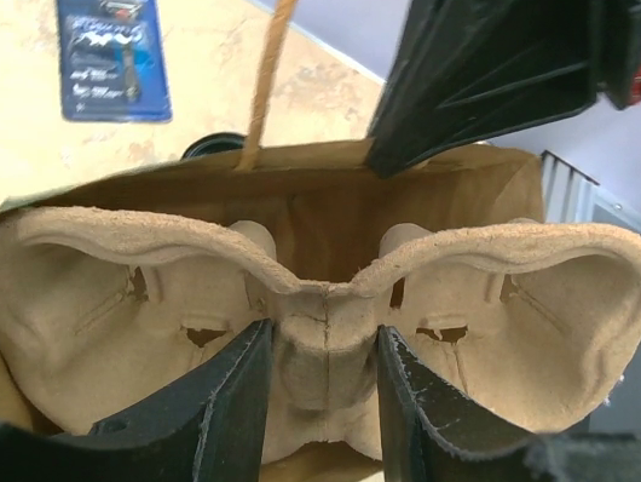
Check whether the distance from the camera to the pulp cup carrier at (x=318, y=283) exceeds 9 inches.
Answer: no
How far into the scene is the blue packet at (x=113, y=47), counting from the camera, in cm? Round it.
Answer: about 53 centimetres
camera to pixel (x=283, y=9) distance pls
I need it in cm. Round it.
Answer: about 12 centimetres
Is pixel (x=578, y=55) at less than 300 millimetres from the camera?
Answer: yes
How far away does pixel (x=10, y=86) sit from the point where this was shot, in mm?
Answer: about 484 millimetres
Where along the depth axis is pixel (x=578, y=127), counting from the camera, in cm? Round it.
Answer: about 64 centimetres
